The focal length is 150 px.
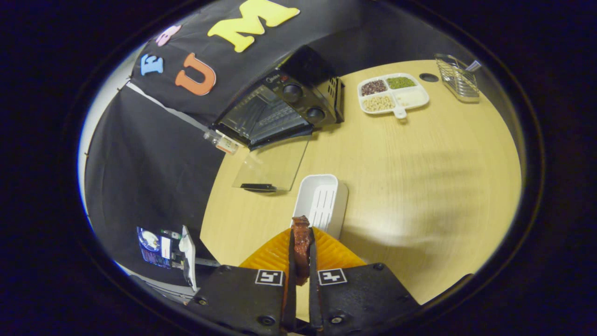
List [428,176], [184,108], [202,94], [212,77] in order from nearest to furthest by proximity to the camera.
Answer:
1. [428,176]
2. [212,77]
3. [202,94]
4. [184,108]

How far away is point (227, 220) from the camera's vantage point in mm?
448

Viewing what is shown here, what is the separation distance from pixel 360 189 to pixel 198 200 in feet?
3.299

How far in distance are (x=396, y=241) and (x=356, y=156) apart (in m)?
0.187

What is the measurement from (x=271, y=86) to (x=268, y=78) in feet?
0.068

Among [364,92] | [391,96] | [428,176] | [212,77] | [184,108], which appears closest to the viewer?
[428,176]

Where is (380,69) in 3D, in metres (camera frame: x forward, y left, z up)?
(0.323, -0.251, 0.372)

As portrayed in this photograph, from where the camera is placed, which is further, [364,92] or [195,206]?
[195,206]

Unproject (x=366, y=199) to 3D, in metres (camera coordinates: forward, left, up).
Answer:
(0.208, -0.095, -0.050)

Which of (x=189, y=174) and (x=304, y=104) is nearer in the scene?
(x=304, y=104)

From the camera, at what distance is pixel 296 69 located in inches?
8.53

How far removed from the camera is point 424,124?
194 mm

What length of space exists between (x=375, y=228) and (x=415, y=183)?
0.301 ft

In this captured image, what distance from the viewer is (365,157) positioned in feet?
0.835

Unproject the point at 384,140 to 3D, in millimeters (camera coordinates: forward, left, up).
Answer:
(245, -151, 64)

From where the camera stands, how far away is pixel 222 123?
40.2cm

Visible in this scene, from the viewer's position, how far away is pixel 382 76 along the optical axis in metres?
0.285

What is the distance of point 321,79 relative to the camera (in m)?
0.277

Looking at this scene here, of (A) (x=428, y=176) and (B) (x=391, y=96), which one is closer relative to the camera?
(A) (x=428, y=176)

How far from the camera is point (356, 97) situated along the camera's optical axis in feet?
1.154

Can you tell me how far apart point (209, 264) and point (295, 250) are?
1.377m

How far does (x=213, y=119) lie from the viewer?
31.33 inches

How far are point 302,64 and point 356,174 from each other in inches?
10.87
